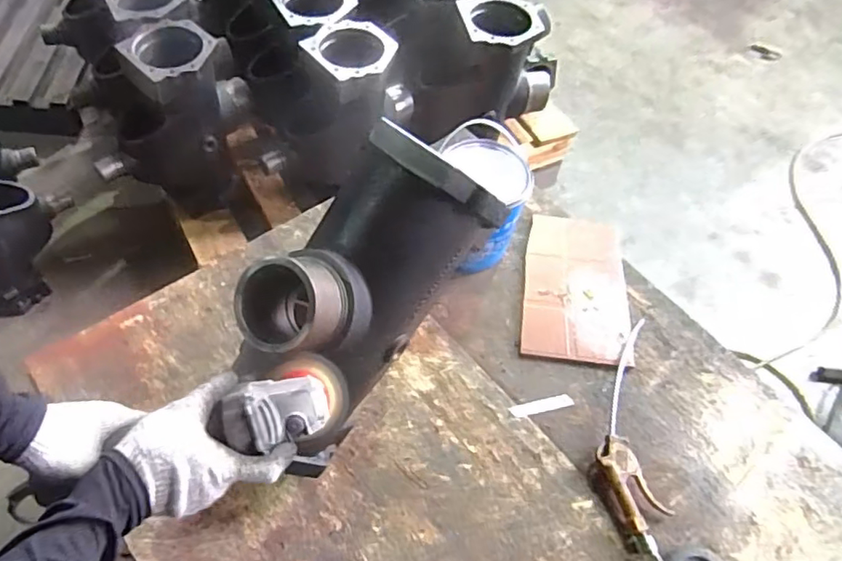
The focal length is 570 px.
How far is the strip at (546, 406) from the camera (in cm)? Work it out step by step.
Edge pixels: (510, 414), (573, 399)
Physical size: about 10.0 cm
Size in pixels = sqrt((573 - 510)^2 + (414 - 399)^2) = 65 px
Distance = focal length * physical size / size in pixels = 570 * 10.0 / 65 = 87.7 cm
